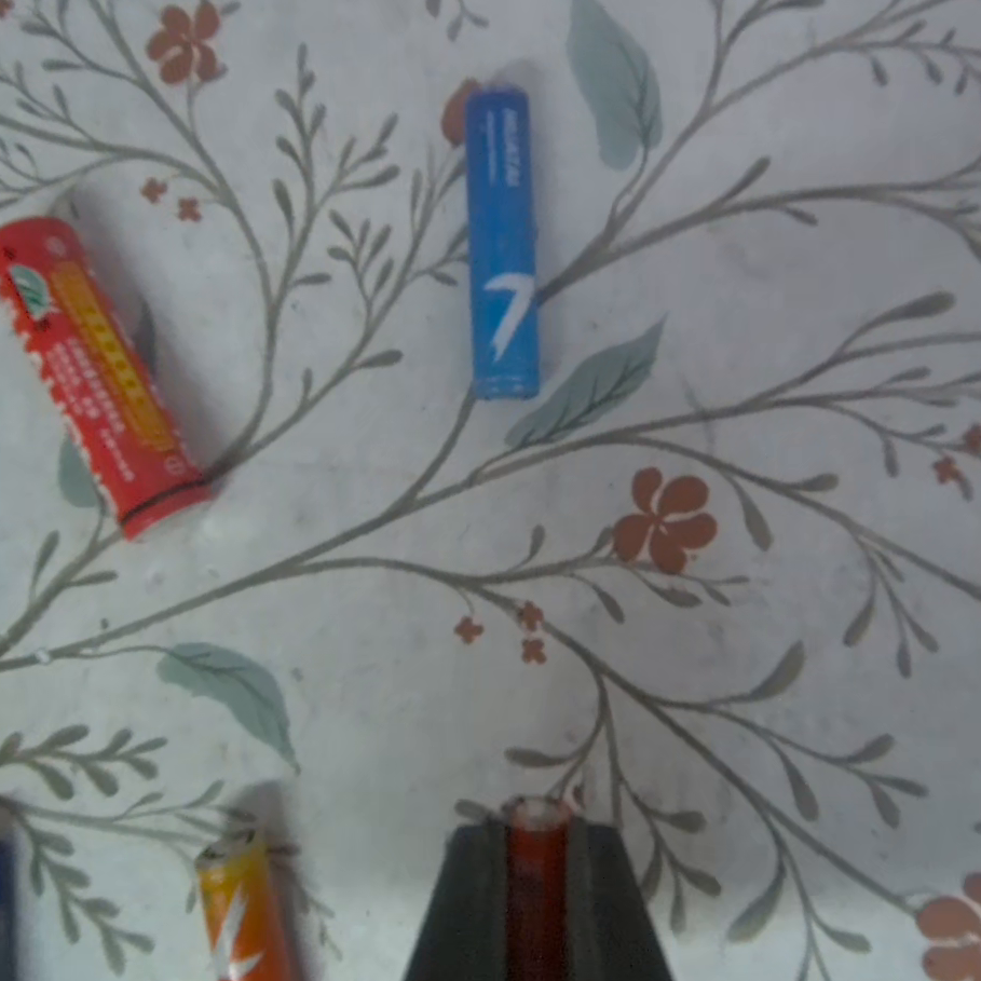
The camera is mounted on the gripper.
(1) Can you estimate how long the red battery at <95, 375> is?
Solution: Roughly 47 mm
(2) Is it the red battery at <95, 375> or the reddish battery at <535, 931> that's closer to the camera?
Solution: The reddish battery
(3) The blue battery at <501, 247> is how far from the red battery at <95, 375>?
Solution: Roughly 63 mm
